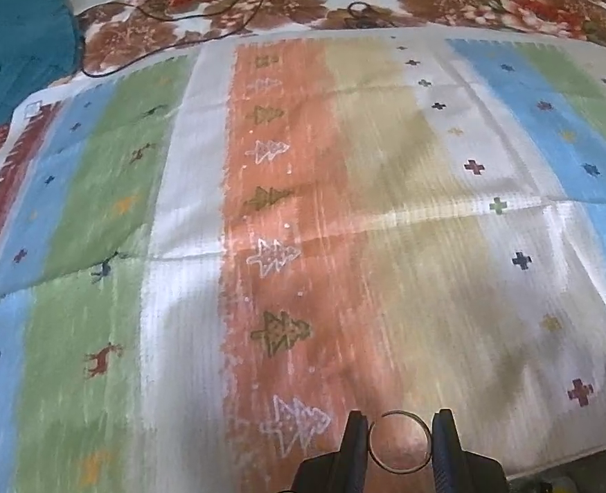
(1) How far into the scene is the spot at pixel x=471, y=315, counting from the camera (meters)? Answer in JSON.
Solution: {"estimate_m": 0.281}
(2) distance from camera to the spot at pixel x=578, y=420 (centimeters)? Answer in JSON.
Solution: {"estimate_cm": 21.6}
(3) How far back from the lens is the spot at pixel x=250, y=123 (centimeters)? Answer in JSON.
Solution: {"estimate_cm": 45.3}
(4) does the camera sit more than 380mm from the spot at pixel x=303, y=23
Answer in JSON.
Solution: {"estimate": true}
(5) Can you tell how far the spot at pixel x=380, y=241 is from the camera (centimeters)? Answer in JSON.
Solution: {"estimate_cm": 33.2}
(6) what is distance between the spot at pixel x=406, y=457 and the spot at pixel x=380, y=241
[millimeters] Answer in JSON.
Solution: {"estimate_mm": 168}
